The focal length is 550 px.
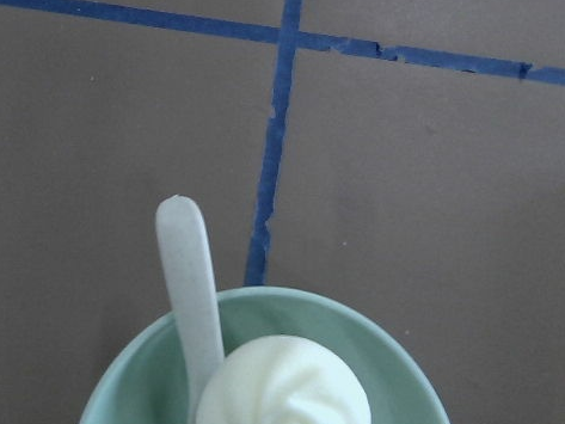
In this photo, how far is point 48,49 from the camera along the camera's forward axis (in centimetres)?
28.1

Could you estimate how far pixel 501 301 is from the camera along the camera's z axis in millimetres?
273

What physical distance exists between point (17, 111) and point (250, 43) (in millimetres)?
126

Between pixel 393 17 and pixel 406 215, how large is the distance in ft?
0.36

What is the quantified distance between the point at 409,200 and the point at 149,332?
143 millimetres

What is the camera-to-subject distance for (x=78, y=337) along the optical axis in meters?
0.25

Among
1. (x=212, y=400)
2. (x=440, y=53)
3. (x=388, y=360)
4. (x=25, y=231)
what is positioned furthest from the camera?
(x=440, y=53)

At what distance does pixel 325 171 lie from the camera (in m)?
0.28

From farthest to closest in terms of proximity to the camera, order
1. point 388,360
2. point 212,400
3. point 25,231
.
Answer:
point 25,231 > point 388,360 > point 212,400

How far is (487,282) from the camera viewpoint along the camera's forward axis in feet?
0.90

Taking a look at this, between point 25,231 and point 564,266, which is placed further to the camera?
point 564,266

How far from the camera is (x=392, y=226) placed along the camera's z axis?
276 millimetres

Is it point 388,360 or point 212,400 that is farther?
point 388,360

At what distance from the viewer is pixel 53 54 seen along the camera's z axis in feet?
0.92

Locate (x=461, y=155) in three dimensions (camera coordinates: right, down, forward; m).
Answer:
(0.091, -0.029, 0.288)

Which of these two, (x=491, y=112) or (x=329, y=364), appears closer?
(x=329, y=364)

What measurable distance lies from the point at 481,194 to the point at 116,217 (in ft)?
0.60

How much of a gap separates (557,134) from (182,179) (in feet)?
0.64

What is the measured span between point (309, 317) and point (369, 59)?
0.15 m

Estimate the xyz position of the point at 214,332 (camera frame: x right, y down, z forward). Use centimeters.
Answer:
(-2.7, 4.8, 21.8)

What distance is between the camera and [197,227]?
26.5cm

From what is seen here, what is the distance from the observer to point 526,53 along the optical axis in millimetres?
305

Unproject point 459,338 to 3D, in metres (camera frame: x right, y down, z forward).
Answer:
(0.083, 0.059, 0.267)
